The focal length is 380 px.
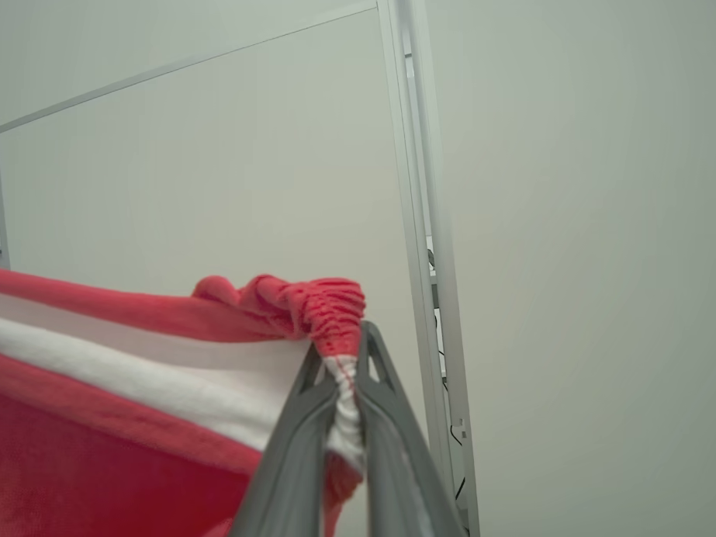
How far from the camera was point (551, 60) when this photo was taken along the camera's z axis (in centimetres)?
65.1

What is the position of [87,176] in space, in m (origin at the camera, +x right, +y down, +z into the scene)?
(-0.628, -0.214, 0.871)

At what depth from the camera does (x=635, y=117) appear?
61.3 centimetres

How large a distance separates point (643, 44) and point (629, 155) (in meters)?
0.172

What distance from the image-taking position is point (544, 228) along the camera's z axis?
2.101 ft

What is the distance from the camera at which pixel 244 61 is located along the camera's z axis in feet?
2.607

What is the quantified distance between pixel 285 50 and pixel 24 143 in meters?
0.713

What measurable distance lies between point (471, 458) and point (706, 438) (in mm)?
347

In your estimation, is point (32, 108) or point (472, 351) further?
point (32, 108)

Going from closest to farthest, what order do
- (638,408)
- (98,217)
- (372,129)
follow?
(638,408) → (372,129) → (98,217)

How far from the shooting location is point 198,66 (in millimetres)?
821

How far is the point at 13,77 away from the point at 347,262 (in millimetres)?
1008

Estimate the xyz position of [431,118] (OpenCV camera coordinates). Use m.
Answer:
(0.128, -0.263, 0.699)

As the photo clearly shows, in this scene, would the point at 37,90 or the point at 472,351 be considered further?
the point at 37,90

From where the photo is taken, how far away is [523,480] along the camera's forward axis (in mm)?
617

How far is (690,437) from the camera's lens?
55.9 centimetres

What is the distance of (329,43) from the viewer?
75.1cm

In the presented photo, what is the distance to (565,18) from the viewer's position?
25.55 inches

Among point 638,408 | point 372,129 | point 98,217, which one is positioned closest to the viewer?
point 638,408

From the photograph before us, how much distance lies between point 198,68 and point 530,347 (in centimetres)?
85.0

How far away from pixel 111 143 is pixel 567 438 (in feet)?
3.568

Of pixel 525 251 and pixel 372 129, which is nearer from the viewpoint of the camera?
pixel 525 251

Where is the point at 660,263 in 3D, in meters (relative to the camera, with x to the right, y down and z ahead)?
(0.460, -0.007, 0.592)
